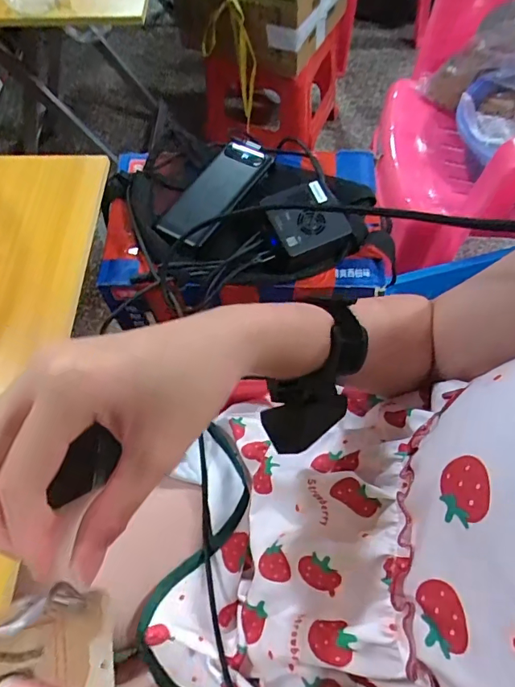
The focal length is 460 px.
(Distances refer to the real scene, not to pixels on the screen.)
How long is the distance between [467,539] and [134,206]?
1.623ft

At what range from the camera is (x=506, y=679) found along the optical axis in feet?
0.603

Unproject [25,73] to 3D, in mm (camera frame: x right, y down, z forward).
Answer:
(-466, -542, 926)

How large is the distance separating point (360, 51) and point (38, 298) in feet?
5.306

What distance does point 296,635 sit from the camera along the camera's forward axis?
0.286 meters

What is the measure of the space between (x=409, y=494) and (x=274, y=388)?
0.104 metres

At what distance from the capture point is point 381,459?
29.4 cm

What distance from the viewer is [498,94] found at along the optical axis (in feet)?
2.800

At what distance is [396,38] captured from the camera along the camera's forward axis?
5.540ft

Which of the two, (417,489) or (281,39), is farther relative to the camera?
(281,39)

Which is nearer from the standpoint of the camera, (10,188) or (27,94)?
(10,188)

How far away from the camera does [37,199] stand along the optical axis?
50.5 cm

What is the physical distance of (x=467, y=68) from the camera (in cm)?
90.0

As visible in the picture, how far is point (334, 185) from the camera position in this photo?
0.552 m

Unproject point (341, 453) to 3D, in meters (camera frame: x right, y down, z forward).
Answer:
(0.067, 0.088, 0.368)

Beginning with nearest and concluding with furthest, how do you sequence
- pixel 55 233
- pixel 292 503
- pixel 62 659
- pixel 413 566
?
pixel 62 659 < pixel 413 566 < pixel 292 503 < pixel 55 233

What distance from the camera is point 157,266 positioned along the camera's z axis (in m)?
0.519

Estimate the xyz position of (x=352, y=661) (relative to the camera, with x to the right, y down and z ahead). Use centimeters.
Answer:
(5.3, 17.8, 25.7)

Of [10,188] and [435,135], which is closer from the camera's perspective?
[10,188]

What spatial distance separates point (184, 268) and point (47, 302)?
14.8 cm

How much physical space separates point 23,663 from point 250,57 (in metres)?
1.157

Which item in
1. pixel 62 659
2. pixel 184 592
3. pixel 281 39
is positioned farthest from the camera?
pixel 281 39

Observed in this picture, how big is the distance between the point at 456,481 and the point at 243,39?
1.058 metres
